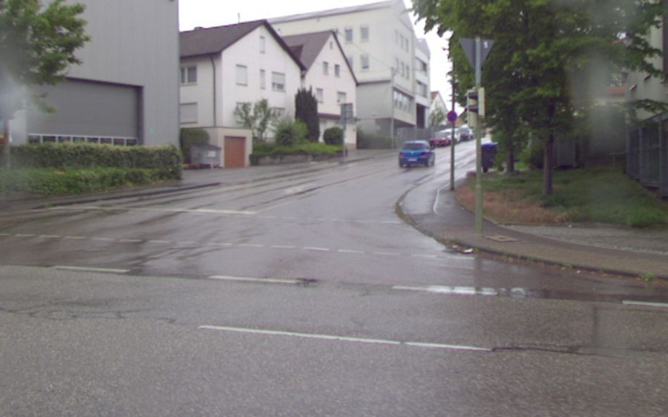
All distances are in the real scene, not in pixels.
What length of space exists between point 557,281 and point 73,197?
1978cm

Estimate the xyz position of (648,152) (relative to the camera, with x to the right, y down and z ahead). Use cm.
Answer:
(1040, -181, 2474)

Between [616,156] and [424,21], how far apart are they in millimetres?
9402

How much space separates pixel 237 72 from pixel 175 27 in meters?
8.52

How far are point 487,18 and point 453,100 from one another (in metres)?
6.70

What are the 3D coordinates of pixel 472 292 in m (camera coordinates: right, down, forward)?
(1.98, 1.15, 10.76)

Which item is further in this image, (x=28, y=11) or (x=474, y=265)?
(x=28, y=11)

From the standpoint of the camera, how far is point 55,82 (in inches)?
1110

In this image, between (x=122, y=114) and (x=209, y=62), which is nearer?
(x=122, y=114)

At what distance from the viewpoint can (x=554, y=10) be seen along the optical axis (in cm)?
1687

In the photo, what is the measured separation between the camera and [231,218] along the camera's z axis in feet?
69.8

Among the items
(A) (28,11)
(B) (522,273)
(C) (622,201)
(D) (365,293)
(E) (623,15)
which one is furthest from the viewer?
(A) (28,11)

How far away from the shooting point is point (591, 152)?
30.0 m

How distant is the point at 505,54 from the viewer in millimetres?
18234

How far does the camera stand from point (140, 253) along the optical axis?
14.8 metres

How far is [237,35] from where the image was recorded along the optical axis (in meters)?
57.8

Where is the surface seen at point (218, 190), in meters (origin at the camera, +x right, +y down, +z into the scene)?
(-5.04, -0.78, 32.43)

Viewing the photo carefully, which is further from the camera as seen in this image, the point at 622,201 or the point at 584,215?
the point at 622,201

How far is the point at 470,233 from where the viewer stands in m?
17.5

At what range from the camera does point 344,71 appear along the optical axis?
7683 centimetres

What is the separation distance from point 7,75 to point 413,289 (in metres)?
19.1

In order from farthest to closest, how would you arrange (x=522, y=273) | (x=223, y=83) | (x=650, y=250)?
(x=223, y=83)
(x=650, y=250)
(x=522, y=273)

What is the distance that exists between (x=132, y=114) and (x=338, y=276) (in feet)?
115
